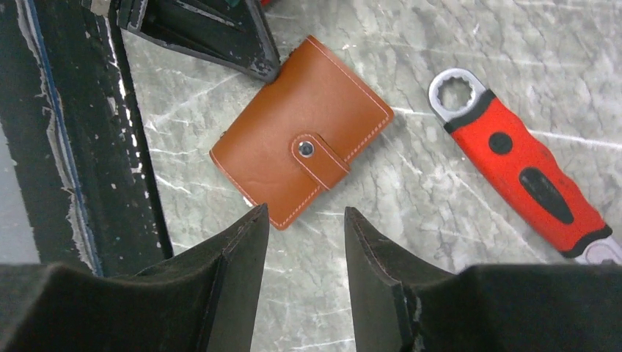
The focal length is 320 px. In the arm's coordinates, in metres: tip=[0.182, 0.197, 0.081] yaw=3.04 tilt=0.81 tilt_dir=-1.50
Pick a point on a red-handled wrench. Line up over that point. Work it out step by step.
Red-handled wrench: pixel (515, 161)
Where the gripper would land: (327, 193)
Gap right in the picture ≈ 0.113 m
Gap up in the picture ≈ 0.024 m
Picture right, in the arm's axes = (cos(yaw), sin(yaw)) = (cos(3.04), sin(3.04)) = (-0.995, 0.101)
Picture up, in the arm's axes = (-sin(yaw), cos(yaw)) = (-0.101, -0.995)
Move = gap right × picture right + gap up × picture up = 0.113 × (-0.995, 0.101) + 0.024 × (-0.101, -0.995) = (-0.115, -0.012) m
New position = tip + move = (0.182, 0.197) + (-0.115, -0.012) = (0.067, 0.185) m
Length of the move = √((-0.115)² + (-0.012)²) = 0.116 m
Lined up before moving (within 0.02 m)? 0.116 ≥ 0.02, so no
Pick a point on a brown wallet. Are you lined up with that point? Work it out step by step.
Brown wallet: pixel (316, 115)
Where the gripper would land: (327, 193)
Gap right in the picture ≈ -0.004 m
Gap up in the picture ≈ 0.051 m
Picture right, in the arm's axes = (cos(yaw), sin(yaw)) = (cos(3.04), sin(3.04)) = (-0.995, 0.101)
Picture up, in the arm's axes = (-sin(yaw), cos(yaw)) = (-0.101, -0.995)
Move = gap right × picture right + gap up × picture up = -0.004 × (-0.995, 0.101) + 0.051 × (-0.101, -0.995) = (-0.001, -0.051) m
New position = tip + move = (0.182, 0.197) + (-0.001, -0.051) = (0.181, 0.146) m
Length of the move = √((-0.001)² + (-0.051)²) = 0.051 m
Lined up (within 0.02 m)? 0.051 ≥ 0.02, so no
